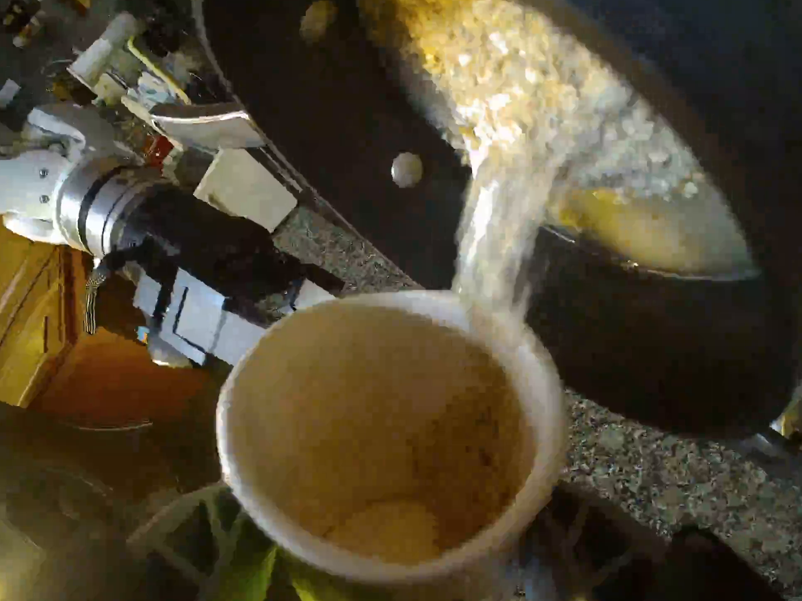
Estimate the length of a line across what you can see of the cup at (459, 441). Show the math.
True span ≈ 6.3 cm
Edge pixels: (280, 548), (560, 382)
Span in the image = √((560 − 280)² + (548 − 382)²) = 326 px
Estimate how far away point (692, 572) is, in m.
0.06
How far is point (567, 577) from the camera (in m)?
0.07
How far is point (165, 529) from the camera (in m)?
0.07
